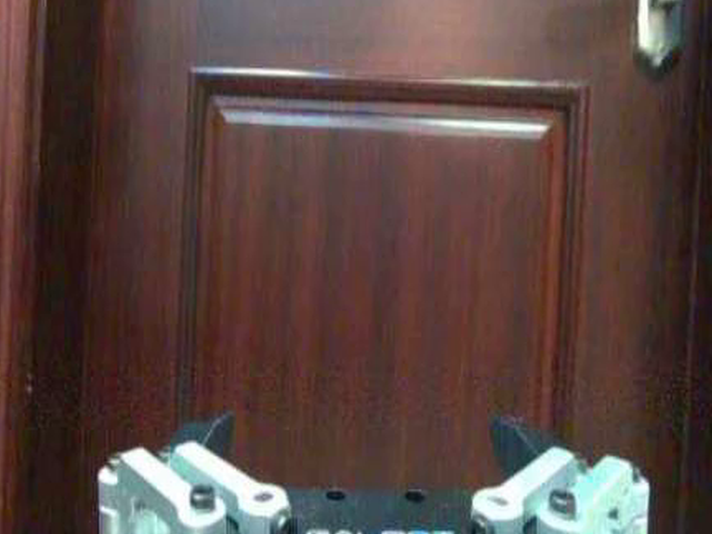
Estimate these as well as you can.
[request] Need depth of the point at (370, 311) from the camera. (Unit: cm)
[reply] The camera is 61.0 centimetres from the point at (370, 311).
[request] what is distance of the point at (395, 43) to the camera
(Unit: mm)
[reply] Roughly 605 millimetres.
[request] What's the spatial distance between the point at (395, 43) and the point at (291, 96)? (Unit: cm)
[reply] Around 12.7 centimetres, point to point.
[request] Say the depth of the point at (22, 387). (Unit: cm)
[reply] It's about 52.2 centimetres away.
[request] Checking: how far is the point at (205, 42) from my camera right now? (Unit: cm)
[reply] Approximately 62.0 centimetres.
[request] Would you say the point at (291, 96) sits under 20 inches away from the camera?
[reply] no
